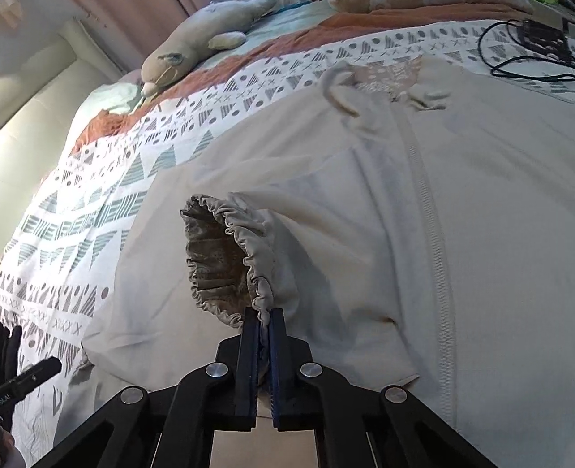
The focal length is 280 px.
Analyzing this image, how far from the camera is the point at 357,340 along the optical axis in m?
0.164

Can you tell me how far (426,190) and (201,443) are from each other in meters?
0.222

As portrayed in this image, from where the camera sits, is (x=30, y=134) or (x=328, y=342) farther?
(x=30, y=134)

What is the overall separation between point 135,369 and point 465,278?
0.273 meters

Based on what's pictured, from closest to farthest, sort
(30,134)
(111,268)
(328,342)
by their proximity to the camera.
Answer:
(328,342) → (111,268) → (30,134)

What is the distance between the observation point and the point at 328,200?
0.737 ft

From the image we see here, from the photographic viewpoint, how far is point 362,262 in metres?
0.184

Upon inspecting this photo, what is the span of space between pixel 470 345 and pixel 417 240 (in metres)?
0.083

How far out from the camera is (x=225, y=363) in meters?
0.082

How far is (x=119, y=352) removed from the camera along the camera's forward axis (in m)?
0.219

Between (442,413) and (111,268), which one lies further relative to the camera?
(111,268)

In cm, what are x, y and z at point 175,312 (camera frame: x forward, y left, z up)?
(23.0, 9.8, -6.9)

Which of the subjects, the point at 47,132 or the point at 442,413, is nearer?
the point at 442,413

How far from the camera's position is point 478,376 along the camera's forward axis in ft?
0.401

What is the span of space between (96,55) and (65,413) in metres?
1.524

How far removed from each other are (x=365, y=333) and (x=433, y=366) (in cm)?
4.9

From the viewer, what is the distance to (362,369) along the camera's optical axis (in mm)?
149

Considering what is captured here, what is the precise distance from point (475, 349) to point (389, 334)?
0.191ft

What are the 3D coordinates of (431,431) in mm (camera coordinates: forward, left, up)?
(51, -37, -48)

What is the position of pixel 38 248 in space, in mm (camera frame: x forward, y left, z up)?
(467, 570, -26)

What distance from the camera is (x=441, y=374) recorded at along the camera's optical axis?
0.436 ft

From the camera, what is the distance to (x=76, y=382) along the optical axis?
9.08 inches

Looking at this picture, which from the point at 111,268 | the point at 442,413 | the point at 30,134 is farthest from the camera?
the point at 30,134
